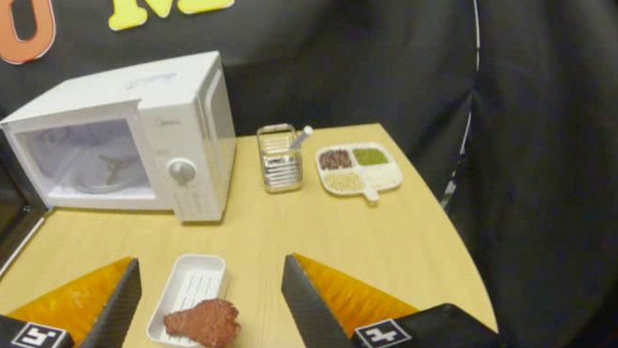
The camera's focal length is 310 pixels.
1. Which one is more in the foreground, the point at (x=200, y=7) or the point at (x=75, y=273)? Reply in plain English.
Between the point at (x=200, y=7) and the point at (x=75, y=273), the one more in the foreground is the point at (x=75, y=273).
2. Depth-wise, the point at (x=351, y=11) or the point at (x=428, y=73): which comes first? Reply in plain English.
Between the point at (x=351, y=11) and the point at (x=428, y=73), the lens is nearest to the point at (x=351, y=11).
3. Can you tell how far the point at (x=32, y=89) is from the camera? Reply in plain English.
The range from the camera to the point at (x=32, y=89) is 0.610 metres.
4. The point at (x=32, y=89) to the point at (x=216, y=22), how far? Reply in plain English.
The distance of the point at (x=32, y=89) from the point at (x=216, y=22) is about 0.666 metres.
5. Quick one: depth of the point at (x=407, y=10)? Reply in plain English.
The range from the camera to the point at (x=407, y=10) is 0.725 metres.
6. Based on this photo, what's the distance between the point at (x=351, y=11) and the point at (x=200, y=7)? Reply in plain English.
Measured in 3D, the distance from the point at (x=351, y=11) to the point at (x=200, y=7) is 0.417 metres.
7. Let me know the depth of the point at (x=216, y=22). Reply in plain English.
Relative to the camera, the point at (x=216, y=22) sits at a depth of 0.668 metres.
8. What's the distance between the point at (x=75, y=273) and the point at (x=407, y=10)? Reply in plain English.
As the crow flies, the point at (x=75, y=273) to the point at (x=407, y=10) is 1.055 metres.
